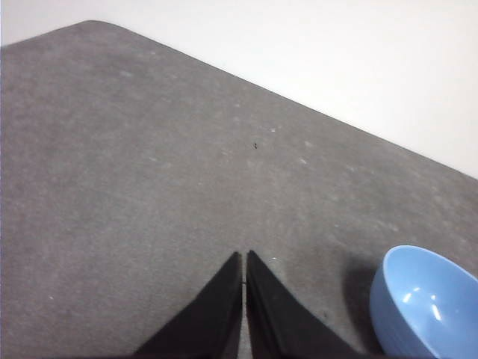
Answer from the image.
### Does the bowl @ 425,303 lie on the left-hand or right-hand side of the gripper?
right

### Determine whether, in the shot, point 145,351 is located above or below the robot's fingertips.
below

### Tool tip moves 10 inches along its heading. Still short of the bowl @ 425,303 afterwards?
no

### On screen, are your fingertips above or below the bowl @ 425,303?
above

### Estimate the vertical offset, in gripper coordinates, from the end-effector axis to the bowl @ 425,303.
down: 5.7 inches

